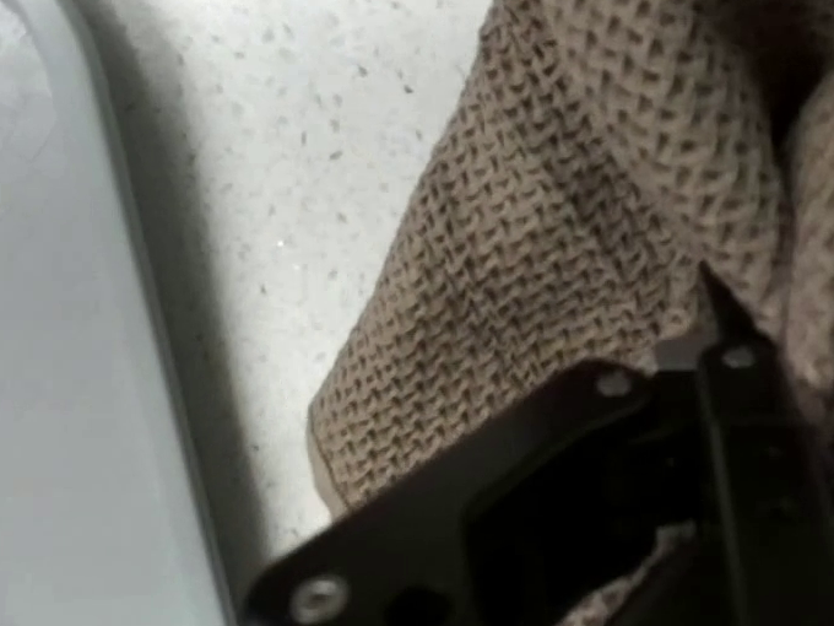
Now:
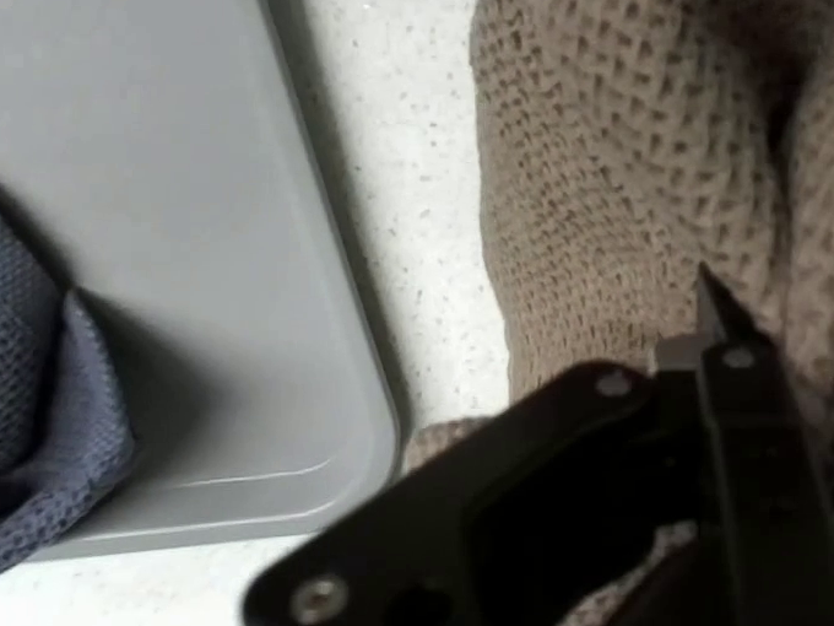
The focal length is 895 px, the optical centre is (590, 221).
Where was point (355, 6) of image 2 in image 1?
[265, 243]
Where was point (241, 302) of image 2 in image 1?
[89, 617]
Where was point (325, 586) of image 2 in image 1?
on the gripper
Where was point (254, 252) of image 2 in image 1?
[111, 552]
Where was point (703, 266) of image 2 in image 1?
moved
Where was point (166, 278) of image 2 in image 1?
out of view
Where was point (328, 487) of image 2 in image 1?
out of view
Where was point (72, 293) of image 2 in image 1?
out of view
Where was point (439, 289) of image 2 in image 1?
hidden
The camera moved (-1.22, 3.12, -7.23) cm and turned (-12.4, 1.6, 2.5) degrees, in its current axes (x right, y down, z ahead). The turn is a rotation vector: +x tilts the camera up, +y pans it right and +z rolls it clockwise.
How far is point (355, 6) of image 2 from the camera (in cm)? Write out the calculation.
Match in image 1: (265, 243)
Lens distortion: small
Corrected for the turn = (265, 243) rotated by (12.4, -1.6, -2.5) degrees = (228, 62)
Parallax in x = 228 - 355 = -127 px
Pixels from centre = 228 - 590 = -362 px
Depth = (focal length * move right - pixels from centre * move ahead) / parallax = (895 * (-1.22) - (-362) * (-7.23)) / (-127) = (-1091.9 - 2617.26) / (-127) = -3709.16 / (-127) = 29.2 cm
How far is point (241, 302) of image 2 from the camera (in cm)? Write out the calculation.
Match in image 1: (89, 617)
Lens distortion: small
Corrected for the turn = (89, 617) rotated by (12.4, -1.6, -2.5) degrees = (105, 427)
Parallax in x = 105 - 241 = -136 px
Pixels from centre = 105 - 590 = -485 px
Depth = (focal length * move right - pixels from centre * move ahead) / parallax = (895 * (-1.22) - (-485) * (-7.23)) / (-136) = (-1091.9 - 3506.55) / (-136) = -4598.45 / (-136) = 33.8 cm
